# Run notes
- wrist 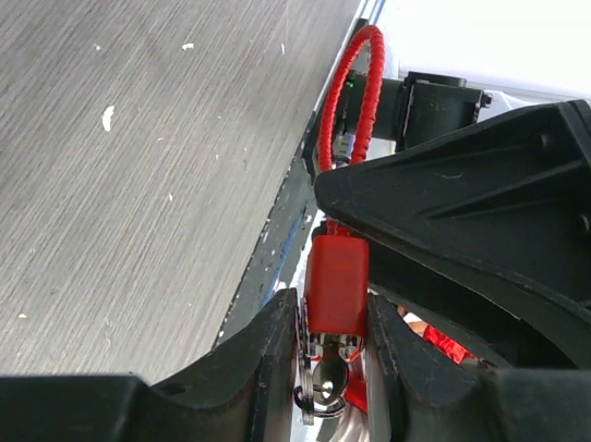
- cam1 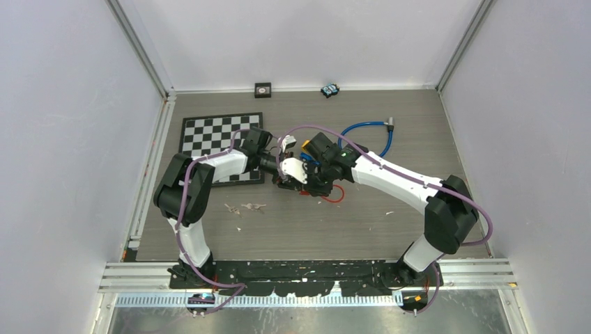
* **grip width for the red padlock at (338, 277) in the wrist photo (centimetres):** 1.7
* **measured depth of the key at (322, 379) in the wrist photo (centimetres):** 12.9
